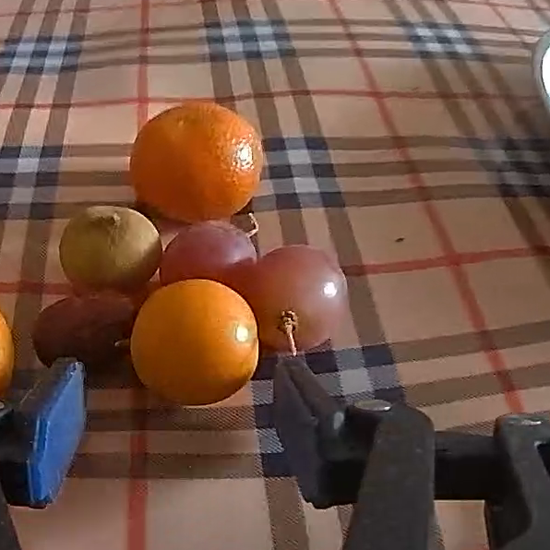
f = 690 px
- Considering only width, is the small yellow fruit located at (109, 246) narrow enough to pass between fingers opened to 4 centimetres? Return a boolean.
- True
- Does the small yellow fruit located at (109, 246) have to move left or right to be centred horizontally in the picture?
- Right.
